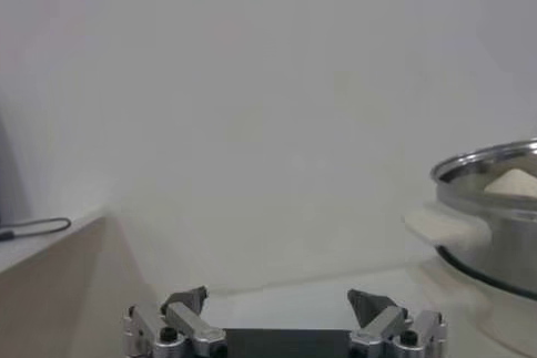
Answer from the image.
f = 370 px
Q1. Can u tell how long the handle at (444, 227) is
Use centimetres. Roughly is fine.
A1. 7 cm

